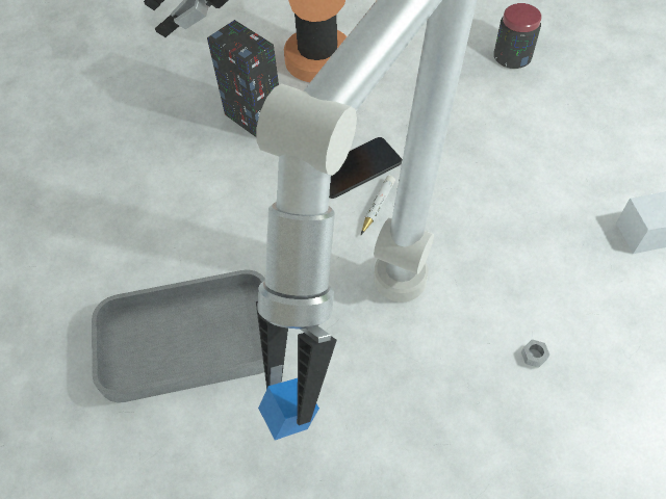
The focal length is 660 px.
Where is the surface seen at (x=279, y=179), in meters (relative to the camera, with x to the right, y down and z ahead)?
(-0.047, -0.061, 0.581)

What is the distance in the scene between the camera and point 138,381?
0.939 metres

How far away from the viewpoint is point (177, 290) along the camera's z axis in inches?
39.35

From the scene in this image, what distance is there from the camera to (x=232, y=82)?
111.6 cm

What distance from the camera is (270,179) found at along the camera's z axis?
1.137 meters

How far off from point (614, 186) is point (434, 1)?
641mm

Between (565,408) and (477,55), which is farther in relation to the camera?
(477,55)

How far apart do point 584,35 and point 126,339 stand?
103.2 centimetres

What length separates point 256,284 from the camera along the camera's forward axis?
3.346 ft

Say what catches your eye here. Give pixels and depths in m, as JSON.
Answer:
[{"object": "box", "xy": [660, 220], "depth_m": 0.986}, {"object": "marker", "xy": [378, 203], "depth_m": 1.082}, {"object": "block", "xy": [282, 410], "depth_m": 0.641}, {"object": "phone", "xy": [363, 165], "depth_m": 1.137}]

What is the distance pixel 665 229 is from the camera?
38.84 inches

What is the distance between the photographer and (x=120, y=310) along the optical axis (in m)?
1.002

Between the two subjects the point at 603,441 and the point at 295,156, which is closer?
the point at 295,156

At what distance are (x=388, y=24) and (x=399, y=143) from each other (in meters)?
0.598

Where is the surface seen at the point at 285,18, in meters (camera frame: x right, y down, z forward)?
(-0.098, -0.478, 1.372)

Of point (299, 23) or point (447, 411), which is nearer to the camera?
point (447, 411)

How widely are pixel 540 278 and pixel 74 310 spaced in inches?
27.98

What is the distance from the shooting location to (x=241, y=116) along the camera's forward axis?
1.177 meters
